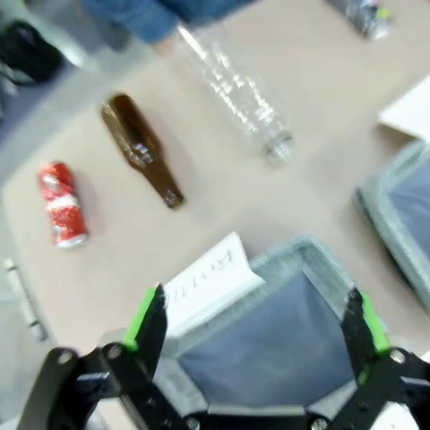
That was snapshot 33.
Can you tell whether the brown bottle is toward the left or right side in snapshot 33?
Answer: left
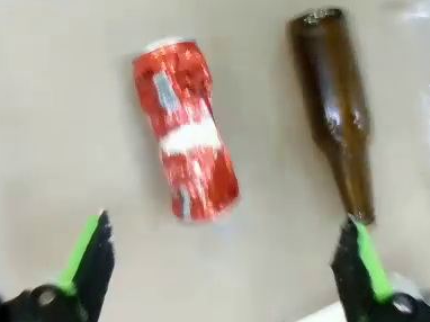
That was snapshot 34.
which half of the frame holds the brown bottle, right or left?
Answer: right
